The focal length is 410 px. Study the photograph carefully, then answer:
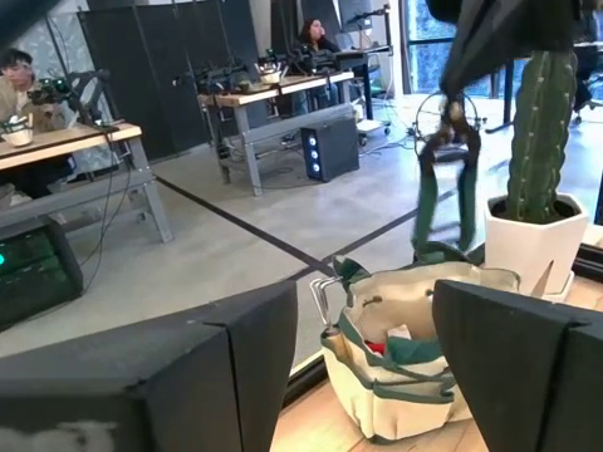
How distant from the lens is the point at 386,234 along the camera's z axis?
2.648 metres

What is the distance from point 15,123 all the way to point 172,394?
3168mm

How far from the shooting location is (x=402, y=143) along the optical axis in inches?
168.06

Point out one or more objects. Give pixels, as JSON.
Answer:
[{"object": "bag", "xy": [410, 352]}]

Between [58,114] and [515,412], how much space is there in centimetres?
349.2

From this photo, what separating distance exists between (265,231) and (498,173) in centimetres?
194.6

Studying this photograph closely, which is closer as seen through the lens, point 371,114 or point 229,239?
point 229,239

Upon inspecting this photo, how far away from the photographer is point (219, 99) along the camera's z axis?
356.3 cm

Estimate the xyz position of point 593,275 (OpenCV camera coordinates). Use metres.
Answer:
(0.458, 0.078, 0.602)

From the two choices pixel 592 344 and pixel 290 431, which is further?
pixel 290 431

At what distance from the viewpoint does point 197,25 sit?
176.18 inches

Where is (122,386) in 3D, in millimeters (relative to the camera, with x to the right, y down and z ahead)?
(-17, 15, 40)

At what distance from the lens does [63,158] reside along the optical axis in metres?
3.086

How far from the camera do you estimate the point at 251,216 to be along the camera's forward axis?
3233mm

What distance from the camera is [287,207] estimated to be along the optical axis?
10.776ft

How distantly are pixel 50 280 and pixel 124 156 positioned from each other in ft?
3.085

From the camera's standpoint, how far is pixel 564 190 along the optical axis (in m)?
2.607

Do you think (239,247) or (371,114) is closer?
(239,247)
